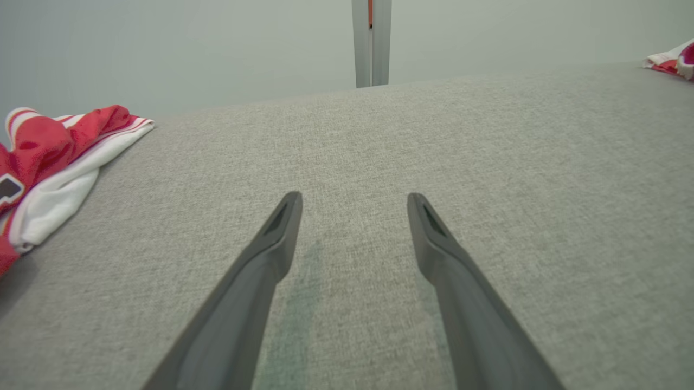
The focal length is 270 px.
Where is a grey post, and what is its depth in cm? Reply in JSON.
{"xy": [371, 43], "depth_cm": 55.0}
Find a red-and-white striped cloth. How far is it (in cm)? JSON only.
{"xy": [51, 162], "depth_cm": 15.3}
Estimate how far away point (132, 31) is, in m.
0.450
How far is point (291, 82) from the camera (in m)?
0.562
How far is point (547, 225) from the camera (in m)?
0.119
